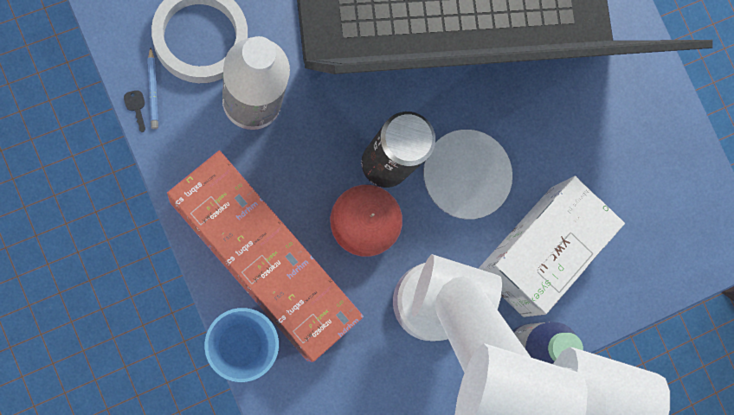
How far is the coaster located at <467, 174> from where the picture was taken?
1067 millimeters.
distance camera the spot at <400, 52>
1067 millimeters.
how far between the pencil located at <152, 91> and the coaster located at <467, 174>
346 millimeters.
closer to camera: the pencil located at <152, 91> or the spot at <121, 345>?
The pencil located at <152, 91>.
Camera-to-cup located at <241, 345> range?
1004 millimeters.
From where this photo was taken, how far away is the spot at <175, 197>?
952 millimeters.
